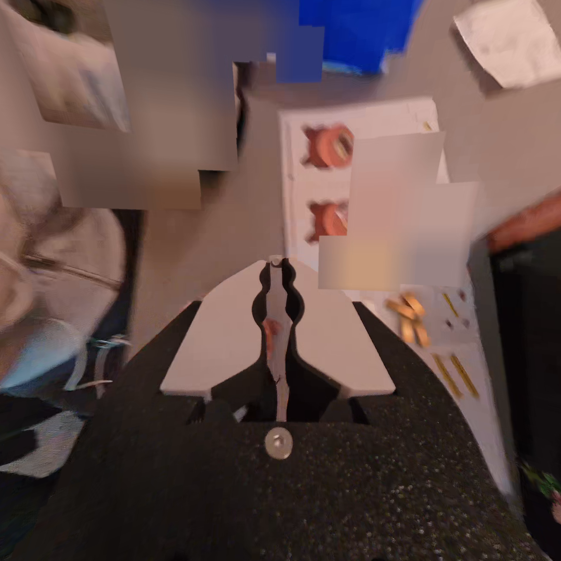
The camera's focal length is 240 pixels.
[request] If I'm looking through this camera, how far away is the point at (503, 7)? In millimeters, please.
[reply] Somewhere near 275 mm.
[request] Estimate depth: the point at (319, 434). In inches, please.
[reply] The point at (319, 434) sits about 2.0 in away.
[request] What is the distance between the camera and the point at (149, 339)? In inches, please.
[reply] That's 9.8 in.
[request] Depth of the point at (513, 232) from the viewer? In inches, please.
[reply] The point at (513, 232) sits about 8.2 in away.
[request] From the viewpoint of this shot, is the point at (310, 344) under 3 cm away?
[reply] no
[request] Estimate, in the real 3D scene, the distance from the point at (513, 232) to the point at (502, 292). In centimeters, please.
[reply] 5.6 cm
